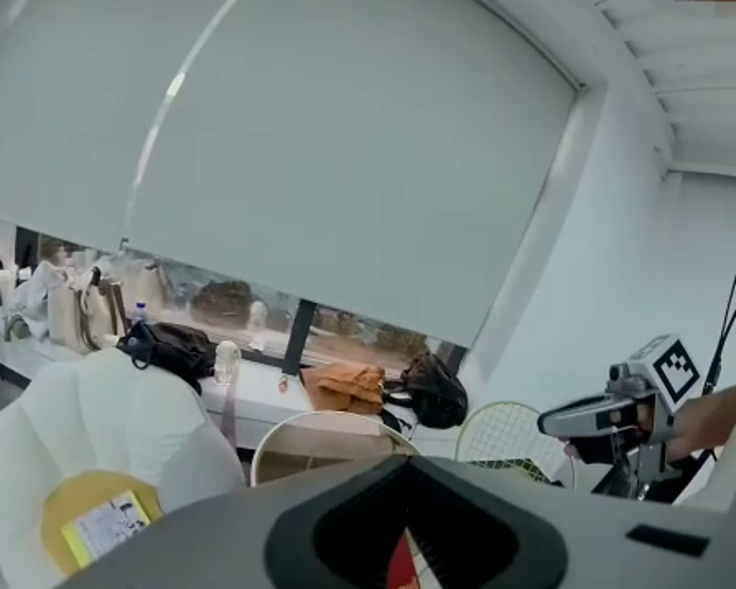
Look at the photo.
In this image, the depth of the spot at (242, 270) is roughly 97cm.
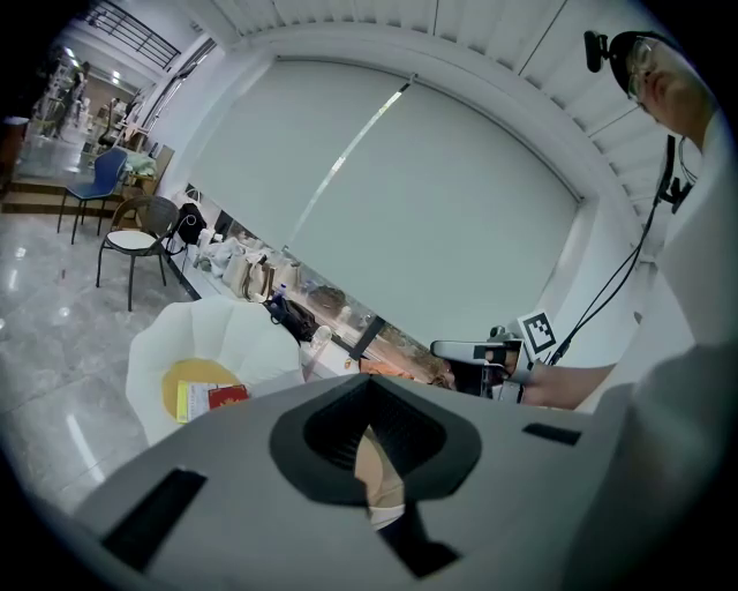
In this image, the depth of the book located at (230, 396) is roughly 56cm.
